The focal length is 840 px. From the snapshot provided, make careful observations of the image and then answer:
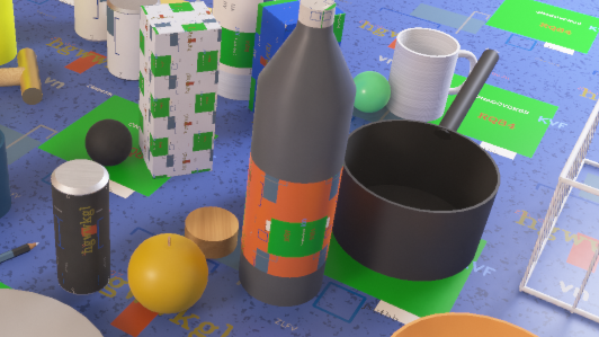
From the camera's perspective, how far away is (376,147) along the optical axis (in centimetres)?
98.7

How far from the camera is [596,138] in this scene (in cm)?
117.6

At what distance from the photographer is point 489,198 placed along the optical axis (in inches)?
34.30

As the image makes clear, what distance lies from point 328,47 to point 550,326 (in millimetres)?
381

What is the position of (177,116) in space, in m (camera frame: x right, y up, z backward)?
(-0.139, 0.059, -0.947)

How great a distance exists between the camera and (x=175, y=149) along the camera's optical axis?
97.2cm

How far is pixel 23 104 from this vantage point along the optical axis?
42.68 inches

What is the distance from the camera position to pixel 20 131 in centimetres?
103.4

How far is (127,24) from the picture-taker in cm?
110.5

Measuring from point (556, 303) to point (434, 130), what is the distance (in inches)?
9.06

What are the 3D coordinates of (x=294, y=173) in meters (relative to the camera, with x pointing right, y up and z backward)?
(-0.005, -0.004, -0.748)

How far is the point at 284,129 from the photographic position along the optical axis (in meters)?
0.72

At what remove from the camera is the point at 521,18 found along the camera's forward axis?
1471mm

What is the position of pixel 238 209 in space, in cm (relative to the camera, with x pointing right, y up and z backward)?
(-7.1, -4.6, -96.1)
